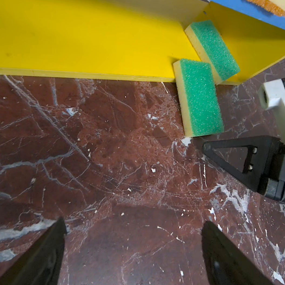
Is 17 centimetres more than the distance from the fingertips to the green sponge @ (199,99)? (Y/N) N
